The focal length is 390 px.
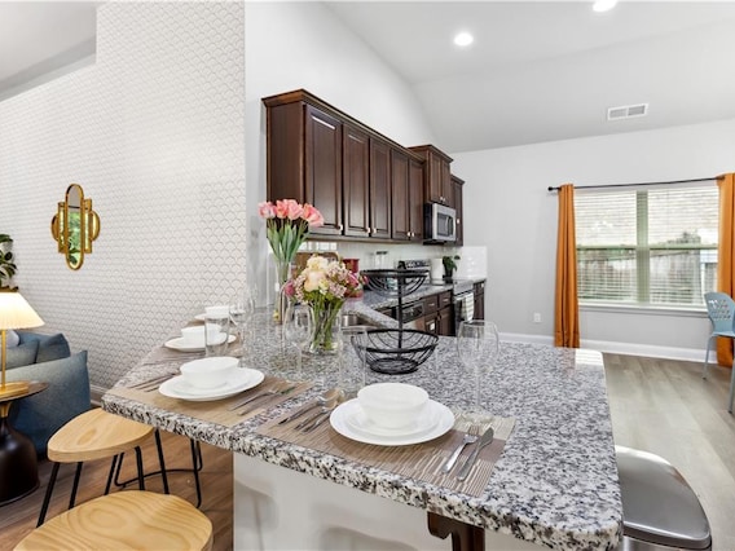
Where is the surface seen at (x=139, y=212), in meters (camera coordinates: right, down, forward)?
(-1.85, -0.51, 3.23)

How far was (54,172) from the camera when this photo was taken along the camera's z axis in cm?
383

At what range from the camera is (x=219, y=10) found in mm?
2692

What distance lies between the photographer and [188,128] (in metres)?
2.88

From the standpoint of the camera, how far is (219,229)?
2.74m

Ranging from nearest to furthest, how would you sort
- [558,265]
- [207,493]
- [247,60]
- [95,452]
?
[95,452] → [207,493] → [247,60] → [558,265]

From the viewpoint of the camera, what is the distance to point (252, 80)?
2.64 meters

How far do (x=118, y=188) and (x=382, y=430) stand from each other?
11.6ft

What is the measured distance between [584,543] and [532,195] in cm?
552

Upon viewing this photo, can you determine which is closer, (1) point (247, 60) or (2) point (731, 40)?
(1) point (247, 60)

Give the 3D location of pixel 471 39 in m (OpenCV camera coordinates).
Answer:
(1.03, -2.33, 3.81)

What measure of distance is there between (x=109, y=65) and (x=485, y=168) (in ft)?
15.0

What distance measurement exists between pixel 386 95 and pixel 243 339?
11.7ft

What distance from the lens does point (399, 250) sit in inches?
180

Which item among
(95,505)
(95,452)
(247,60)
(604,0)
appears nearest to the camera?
(95,505)

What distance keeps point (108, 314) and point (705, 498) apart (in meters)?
4.40

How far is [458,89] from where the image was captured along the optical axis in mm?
4774

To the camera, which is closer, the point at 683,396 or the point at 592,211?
the point at 683,396

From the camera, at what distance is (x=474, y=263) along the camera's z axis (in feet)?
19.1

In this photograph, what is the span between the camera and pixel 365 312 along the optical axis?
2189 millimetres

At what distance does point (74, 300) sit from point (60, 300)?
249 millimetres

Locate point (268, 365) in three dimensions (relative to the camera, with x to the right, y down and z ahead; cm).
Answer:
(-31, 28, 125)

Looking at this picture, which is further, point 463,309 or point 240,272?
point 463,309
